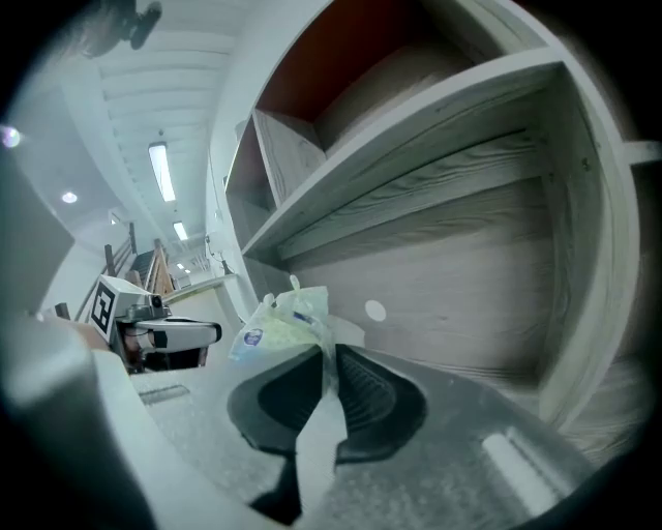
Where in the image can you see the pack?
(274, 324)

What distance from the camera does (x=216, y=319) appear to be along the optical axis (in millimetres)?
783

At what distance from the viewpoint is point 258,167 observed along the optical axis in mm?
365

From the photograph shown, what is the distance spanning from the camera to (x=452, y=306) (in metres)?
0.200

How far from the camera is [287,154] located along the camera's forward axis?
8.73 inches

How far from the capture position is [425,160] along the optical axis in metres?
0.151

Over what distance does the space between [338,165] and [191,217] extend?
394.2 centimetres

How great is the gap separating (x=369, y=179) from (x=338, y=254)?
18.1 centimetres

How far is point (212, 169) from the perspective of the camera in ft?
3.834

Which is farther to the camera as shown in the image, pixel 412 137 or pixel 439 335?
pixel 439 335

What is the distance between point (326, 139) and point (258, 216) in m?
0.332

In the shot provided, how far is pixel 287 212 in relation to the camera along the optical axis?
8.15 inches

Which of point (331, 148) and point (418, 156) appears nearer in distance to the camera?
point (418, 156)

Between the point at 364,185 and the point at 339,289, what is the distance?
0.789 ft

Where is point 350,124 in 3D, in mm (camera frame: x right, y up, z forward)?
(31, 251, 223)

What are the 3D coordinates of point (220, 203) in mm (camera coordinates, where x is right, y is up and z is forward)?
(-955, 529, 1118)

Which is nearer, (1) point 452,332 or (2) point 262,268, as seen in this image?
(1) point 452,332

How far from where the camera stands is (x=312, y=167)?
25.4cm
